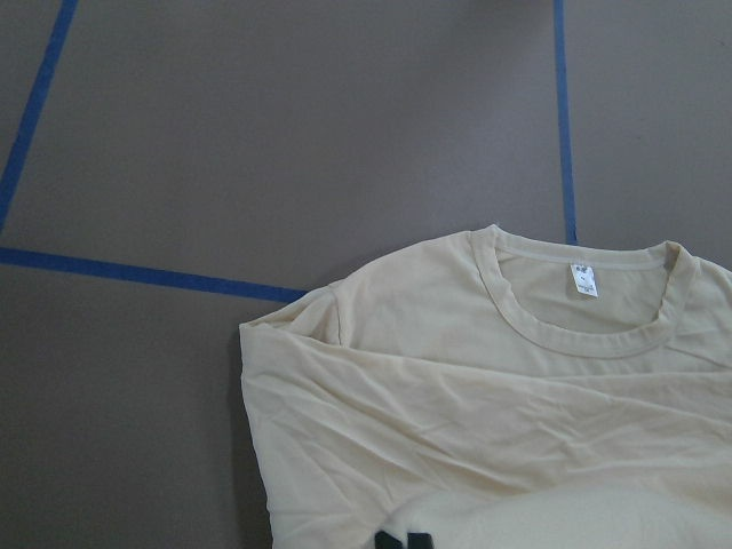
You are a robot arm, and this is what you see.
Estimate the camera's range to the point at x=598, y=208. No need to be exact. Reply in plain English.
Looking through the camera, the point at x=598, y=208 is about 43 centimeters away.
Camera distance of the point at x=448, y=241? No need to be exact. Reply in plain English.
As far as I can tell, the point at x=448, y=241 is 39 centimeters from the camera.
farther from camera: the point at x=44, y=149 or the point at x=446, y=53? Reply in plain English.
Of the point at x=44, y=149 and the point at x=446, y=53, the one farther from the camera is the point at x=446, y=53.
